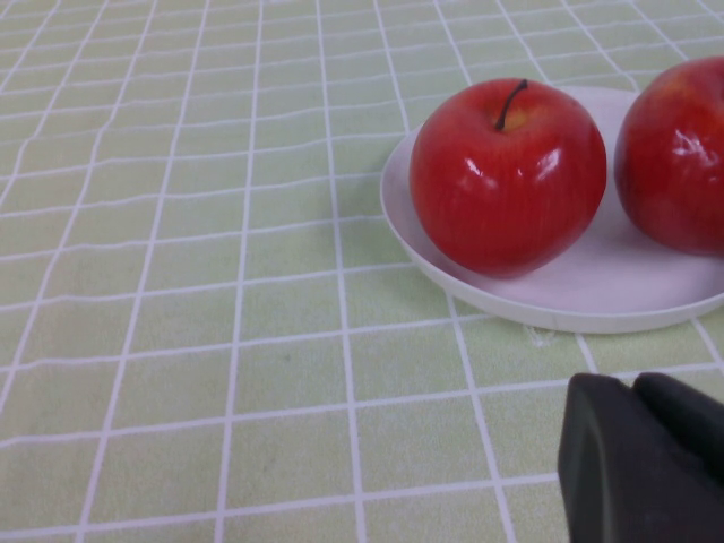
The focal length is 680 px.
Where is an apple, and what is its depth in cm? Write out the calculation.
Pixel: (508, 174)
Endpoints: (425, 230), (592, 118)
Span in the image = sqrt((592 - 425)^2 + (230 - 118)^2) = 201 px
Physical span: about 8.1 cm
Depth = focal length * physical span / span in the image = 680 * 8.1 / 201 = 27.4 cm
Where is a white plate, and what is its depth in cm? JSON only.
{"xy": [588, 299], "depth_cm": 29.6}
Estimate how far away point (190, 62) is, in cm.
52.1
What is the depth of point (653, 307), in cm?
28.8
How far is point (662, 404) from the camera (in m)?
0.098
